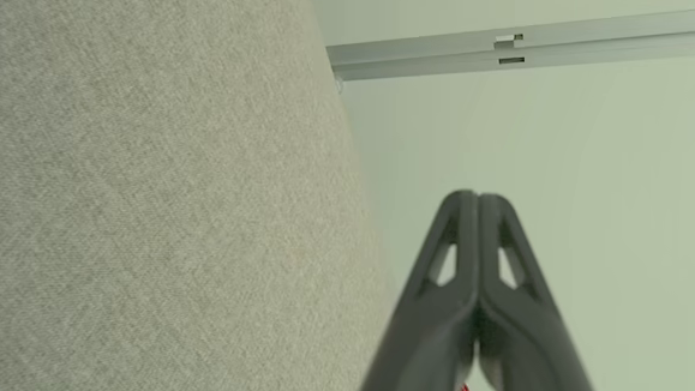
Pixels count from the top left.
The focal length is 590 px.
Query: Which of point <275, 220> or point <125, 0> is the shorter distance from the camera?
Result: Point <125, 0>.
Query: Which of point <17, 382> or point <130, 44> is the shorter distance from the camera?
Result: Point <17, 382>.
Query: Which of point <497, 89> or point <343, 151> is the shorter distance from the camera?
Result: Point <343, 151>.
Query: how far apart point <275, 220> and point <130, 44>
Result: Approx. 12.0 cm.
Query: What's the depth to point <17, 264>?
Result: Approx. 17.6 cm.
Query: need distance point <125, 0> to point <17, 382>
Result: Approx. 12.4 cm.
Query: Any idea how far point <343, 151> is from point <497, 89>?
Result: Approx. 40.8 cm.
